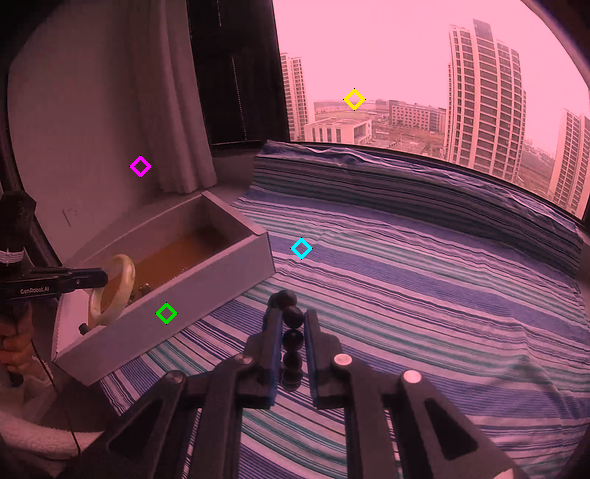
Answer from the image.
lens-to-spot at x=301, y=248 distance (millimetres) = 510
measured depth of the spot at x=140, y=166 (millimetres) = 884
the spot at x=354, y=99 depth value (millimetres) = 624
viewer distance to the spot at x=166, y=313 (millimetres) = 330
